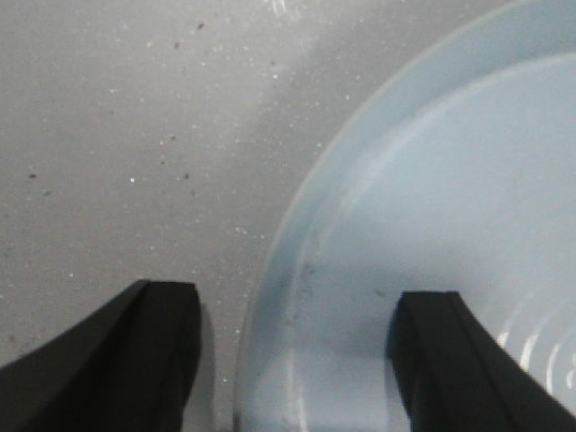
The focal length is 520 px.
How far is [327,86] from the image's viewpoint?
4.95 inches

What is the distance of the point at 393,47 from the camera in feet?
0.412

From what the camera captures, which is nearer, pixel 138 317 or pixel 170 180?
pixel 138 317

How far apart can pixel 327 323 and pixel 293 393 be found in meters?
0.019

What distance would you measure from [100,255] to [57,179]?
20 mm

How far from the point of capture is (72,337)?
8.8cm

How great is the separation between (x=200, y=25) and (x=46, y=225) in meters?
0.059

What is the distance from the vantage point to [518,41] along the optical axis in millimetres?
124

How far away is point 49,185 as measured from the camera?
126 millimetres

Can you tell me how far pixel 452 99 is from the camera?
12.5 cm

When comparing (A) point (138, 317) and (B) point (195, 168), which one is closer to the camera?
(A) point (138, 317)

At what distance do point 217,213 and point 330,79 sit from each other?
0.042 metres

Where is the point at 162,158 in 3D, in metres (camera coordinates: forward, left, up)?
(0.126, 0.030, 0.014)

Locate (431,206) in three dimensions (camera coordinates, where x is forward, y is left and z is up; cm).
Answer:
(12.6, -3.5, 0.2)

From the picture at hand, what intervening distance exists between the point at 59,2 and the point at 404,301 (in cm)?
10.4

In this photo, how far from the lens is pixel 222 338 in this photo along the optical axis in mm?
128

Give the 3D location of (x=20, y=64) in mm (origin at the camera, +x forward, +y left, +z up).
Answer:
(124, 62, 35)

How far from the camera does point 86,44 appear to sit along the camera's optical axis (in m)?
0.125

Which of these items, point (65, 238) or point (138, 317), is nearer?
point (138, 317)

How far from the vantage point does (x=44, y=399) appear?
0.072 meters

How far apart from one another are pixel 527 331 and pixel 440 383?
55mm
